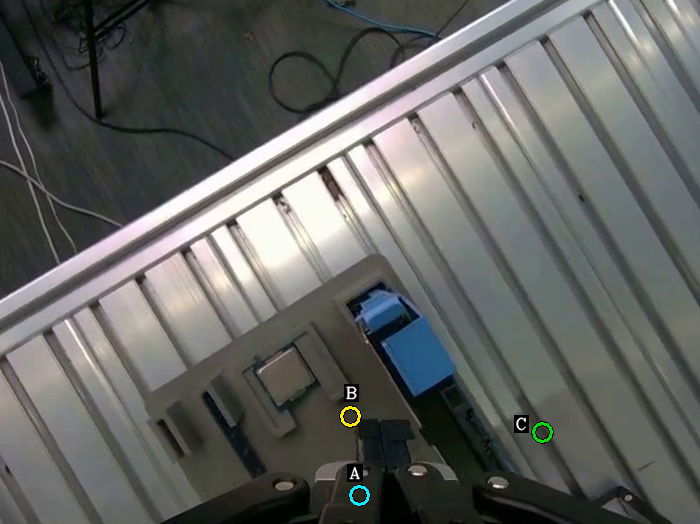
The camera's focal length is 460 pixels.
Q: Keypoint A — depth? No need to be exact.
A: Keypoint A lies at roughly 102 mm from the camera.
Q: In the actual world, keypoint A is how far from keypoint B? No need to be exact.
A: The distance of keypoint A from keypoint B is about 239 mm.
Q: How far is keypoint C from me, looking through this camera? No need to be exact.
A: From the viewpoint of this photo, keypoint C is 345 mm away.
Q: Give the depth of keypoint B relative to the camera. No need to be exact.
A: Relative to the camera, keypoint B sits at a depth of 333 mm.
